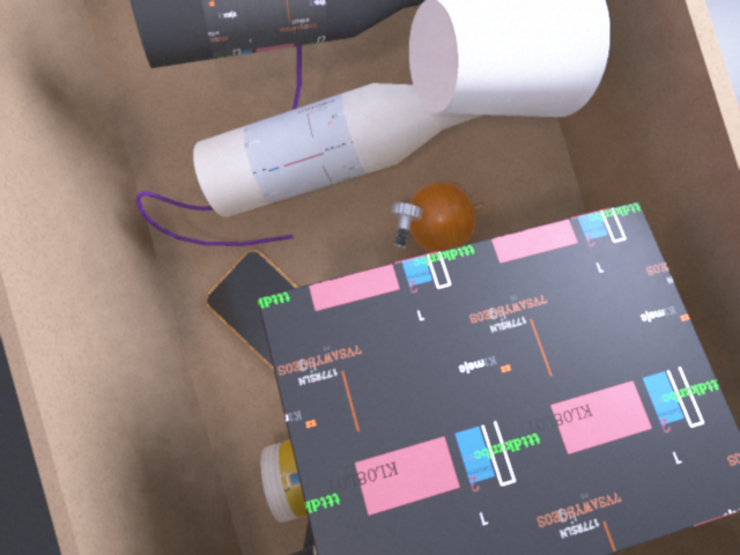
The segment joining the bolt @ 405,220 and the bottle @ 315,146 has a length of ten centimetres.
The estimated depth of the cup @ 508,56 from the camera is thirty centimetres.
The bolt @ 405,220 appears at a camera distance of forty-five centimetres.
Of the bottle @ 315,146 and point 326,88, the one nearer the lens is the bottle @ 315,146.
